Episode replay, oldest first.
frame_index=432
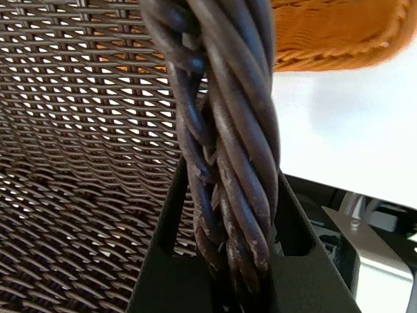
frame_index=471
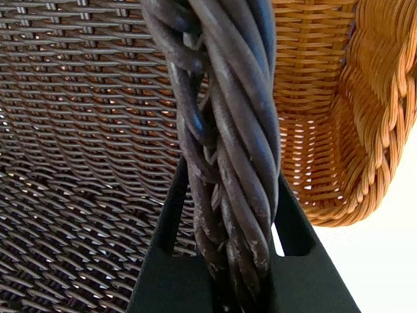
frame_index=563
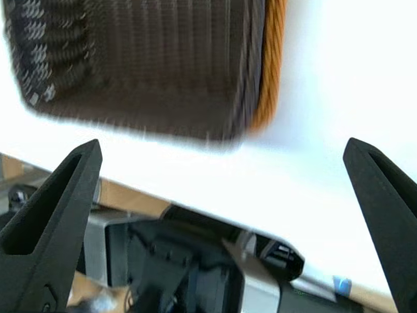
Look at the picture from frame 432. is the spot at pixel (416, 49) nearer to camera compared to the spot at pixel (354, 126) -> Yes
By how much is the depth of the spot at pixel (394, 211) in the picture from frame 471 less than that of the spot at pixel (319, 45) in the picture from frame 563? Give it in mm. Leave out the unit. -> 75
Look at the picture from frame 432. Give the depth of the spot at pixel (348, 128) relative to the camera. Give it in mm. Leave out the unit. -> 364
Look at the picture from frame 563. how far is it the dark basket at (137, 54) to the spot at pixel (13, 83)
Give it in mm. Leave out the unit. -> 322
